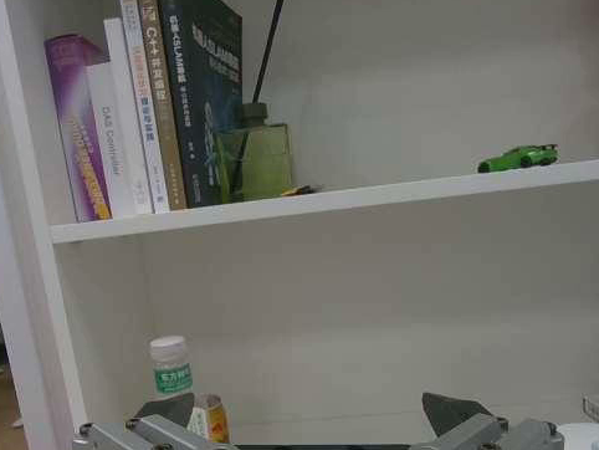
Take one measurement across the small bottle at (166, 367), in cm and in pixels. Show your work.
Actual span ≈ 4.0 cm
Edge pixels: (153, 369), (189, 364)
Span in pixels = sqrt((189 - 153)^2 + (369 - 364)^2) = 36 px
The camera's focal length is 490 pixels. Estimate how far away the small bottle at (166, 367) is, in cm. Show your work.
Distance from the camera = focal length * actual span / span in pixels = 490 * 4.0 / 36 = 54.4 cm
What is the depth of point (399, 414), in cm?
75.9
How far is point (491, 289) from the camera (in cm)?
71.5
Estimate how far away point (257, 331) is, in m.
0.761
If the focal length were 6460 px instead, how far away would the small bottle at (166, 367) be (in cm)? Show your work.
Distance from the camera = focal length * actual span / span in pixels = 6460 * 4.0 / 36 = 717.8 cm
